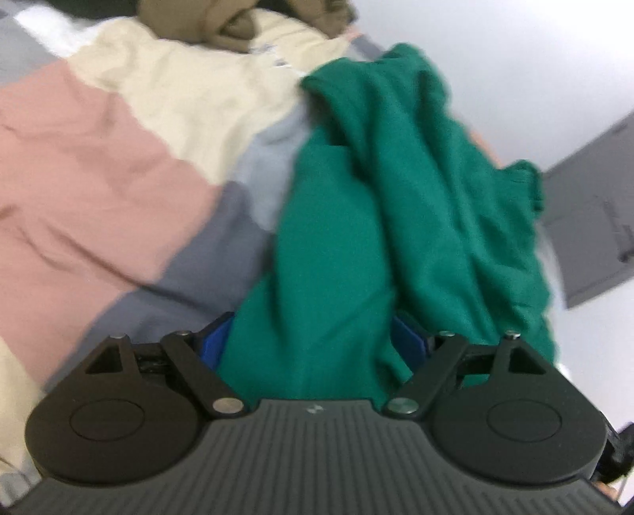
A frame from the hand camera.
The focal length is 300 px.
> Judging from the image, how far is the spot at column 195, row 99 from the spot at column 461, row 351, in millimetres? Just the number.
250
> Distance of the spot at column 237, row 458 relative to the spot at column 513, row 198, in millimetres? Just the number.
502
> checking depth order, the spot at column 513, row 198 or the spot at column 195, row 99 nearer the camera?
spot at column 195, row 99
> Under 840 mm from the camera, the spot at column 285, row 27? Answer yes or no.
yes
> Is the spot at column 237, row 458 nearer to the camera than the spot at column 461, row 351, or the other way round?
spot at column 237, row 458
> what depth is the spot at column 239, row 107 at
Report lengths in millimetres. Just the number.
232
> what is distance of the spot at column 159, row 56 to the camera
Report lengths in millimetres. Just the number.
204
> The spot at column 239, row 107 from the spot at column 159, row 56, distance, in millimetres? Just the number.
102
